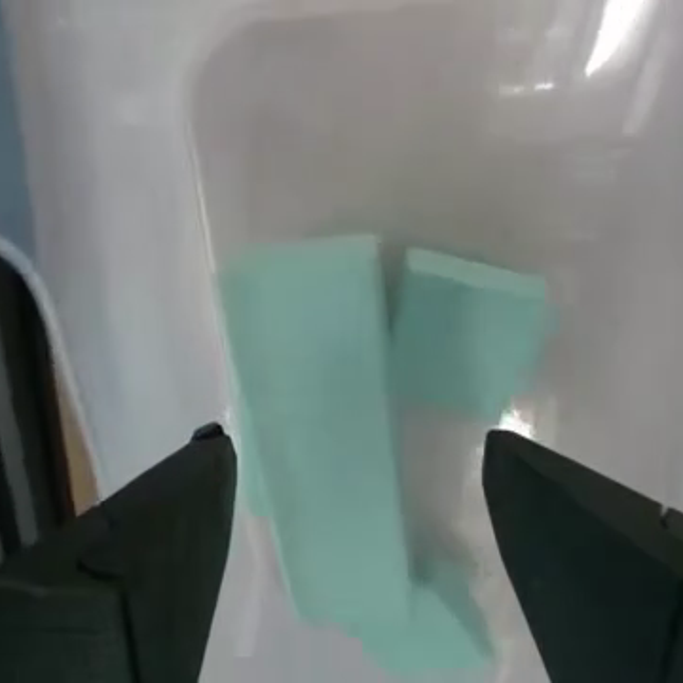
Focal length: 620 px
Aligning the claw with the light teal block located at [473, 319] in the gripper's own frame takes 2.6 cm to the right and 1.5 cm up.
